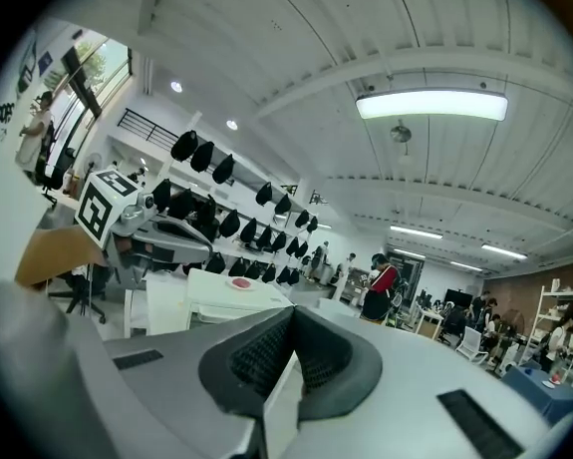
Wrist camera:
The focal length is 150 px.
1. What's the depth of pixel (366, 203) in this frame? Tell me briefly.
Estimated at 3.49 meters.
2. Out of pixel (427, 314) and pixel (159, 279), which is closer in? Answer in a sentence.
Pixel (159, 279) is closer to the camera.
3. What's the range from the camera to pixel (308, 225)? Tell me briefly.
Roughly 2.31 meters.
